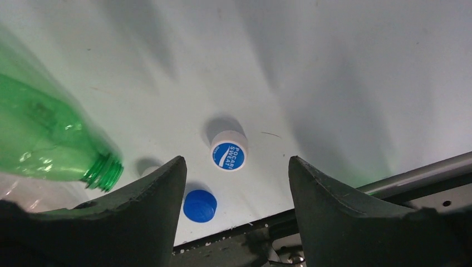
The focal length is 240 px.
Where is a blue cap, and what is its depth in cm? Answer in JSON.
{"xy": [200, 200], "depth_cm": 21.4}
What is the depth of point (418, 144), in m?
0.184
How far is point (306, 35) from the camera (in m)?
0.156
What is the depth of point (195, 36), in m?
0.162
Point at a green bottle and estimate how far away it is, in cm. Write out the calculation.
Position in the image: (51, 150)
Edges: (50, 179), (64, 103)
Apparent size = √((64 − 50)² + (179 − 103)²) = 77 px
Actual size ≈ 6.0 cm
Distance = focal length × actual size ÷ apparent size = 240 × 6.0 ÷ 77 = 18.7 cm
